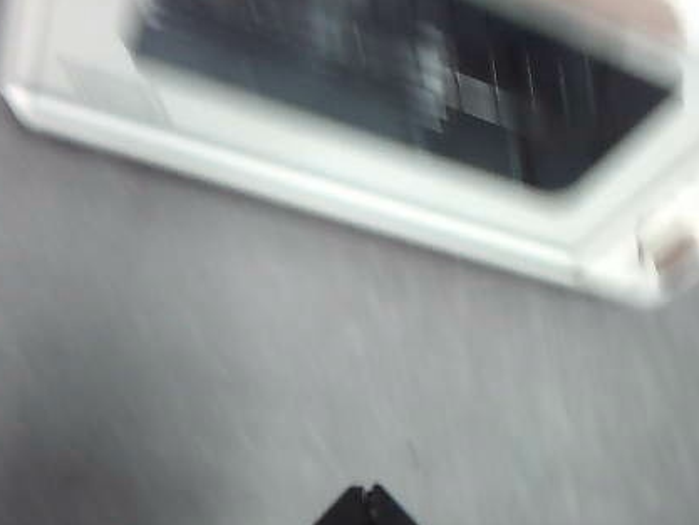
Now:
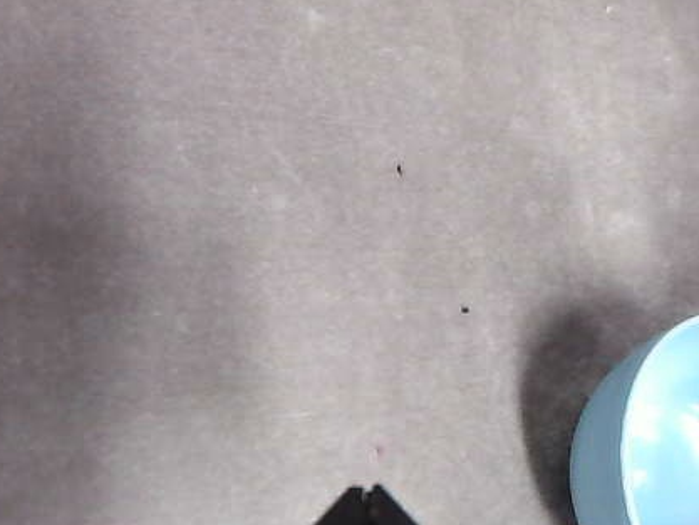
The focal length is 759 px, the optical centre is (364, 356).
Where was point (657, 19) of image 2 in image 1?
[633, 347]
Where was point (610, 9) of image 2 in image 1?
[593, 337]
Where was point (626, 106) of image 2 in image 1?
[605, 414]
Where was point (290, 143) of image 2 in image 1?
[325, 422]
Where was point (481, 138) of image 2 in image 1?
[481, 430]
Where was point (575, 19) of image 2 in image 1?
[563, 343]
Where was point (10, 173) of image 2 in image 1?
[109, 430]
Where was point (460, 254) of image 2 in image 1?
[457, 524]
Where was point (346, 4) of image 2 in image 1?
[379, 322]
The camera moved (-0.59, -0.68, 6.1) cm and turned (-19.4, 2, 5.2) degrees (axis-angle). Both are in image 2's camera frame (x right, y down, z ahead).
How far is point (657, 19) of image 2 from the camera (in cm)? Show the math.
Match in image 1: (633, 347)
Lens distortion: small
Without the rotation = (633, 347) rotated by (19.4, -2, -5.2) degrees = (607, 55)
Disparity in x = 607 - 657 = -50 px
Pixels from centre = 607 - 364 = 243 px
Depth = (focal length × move right - pixels from centre × move ahead) / disparity = (759 × (-0.59) - 243 × 6.1) / (-50) = (-447.81 - 1482.3) / (-50) = -1930.11 / (-50) = 38.6 cm
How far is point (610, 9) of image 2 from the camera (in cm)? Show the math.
Match in image 1: (593, 337)
Lens distortion: small
Without the rotation = (593, 337) rotated by (19.4, -2, -5.2) degrees = (565, 47)
Disparity in x = 565 - 610 = -45 px
Pixels from centre = 565 - 364 = 201 px
Depth = (focal length × move right - pixels from centre × move ahead) / disparity = (759 × (-0.59) - 201 × 6.1) / (-45) = (-447.81 - 1226.1) / (-45) = -1673.91 / (-45) = 37.2 cm
